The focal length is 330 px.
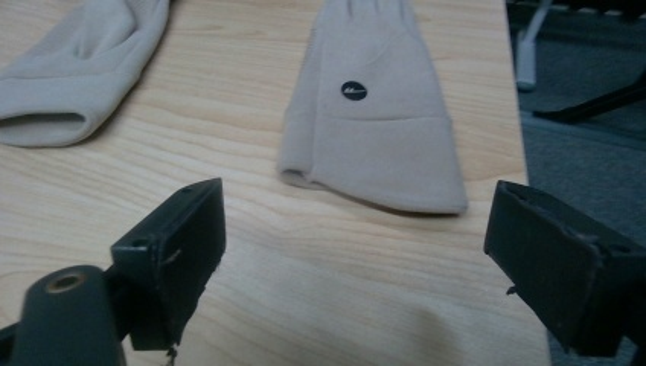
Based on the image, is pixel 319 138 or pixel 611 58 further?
pixel 611 58

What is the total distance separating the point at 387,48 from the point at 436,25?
78 mm

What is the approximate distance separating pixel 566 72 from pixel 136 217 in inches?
69.98

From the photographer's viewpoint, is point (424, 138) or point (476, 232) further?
point (424, 138)

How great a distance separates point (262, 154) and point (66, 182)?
0.323 ft

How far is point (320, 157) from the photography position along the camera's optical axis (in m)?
0.165

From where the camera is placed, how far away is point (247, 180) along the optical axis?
0.160 metres

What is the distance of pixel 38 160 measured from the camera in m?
0.174

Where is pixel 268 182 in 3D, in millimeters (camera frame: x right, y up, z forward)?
(-26, 0, 159)

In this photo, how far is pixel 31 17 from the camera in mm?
294

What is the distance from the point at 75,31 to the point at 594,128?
1534 millimetres

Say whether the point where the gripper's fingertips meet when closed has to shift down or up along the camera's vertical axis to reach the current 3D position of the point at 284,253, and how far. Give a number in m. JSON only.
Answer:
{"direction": "down", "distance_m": 0.022}

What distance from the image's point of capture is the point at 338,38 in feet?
0.754

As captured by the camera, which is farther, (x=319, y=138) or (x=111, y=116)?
(x=111, y=116)

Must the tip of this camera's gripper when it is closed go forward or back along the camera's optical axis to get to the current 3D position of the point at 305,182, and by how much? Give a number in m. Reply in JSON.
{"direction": "forward", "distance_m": 0.045}

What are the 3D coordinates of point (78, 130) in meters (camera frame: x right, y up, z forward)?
(-0.137, 0.029, 0.184)

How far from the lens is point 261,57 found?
237 millimetres

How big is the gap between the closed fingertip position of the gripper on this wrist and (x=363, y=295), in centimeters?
3.5

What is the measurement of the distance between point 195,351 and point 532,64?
1.693 metres

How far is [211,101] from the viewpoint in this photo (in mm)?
204

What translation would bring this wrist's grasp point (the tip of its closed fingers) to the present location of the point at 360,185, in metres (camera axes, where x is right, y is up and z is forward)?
(0.008, 0.005, 0.034)

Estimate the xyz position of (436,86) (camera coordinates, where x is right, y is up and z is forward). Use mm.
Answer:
(65, 55, 190)

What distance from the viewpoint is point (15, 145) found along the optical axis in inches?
7.19

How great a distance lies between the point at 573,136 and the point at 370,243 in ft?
4.581

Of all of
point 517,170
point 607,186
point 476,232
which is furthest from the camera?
point 607,186

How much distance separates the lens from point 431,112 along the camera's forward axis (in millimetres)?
173

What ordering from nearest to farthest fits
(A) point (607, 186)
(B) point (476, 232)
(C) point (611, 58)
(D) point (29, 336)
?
(D) point (29, 336), (B) point (476, 232), (A) point (607, 186), (C) point (611, 58)
